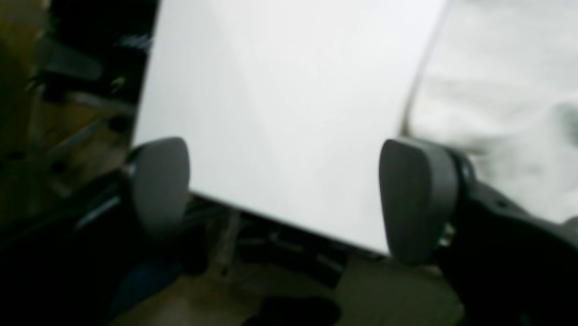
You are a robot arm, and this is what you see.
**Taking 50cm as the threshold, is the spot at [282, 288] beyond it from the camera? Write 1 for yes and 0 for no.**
1

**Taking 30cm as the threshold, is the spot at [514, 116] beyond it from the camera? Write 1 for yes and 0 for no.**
0

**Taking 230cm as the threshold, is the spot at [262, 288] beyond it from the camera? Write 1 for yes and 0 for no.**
0

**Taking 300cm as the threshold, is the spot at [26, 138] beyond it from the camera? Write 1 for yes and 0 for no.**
0

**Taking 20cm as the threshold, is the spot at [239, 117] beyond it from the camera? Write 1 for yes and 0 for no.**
1

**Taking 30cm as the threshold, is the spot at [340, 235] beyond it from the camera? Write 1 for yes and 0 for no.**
0

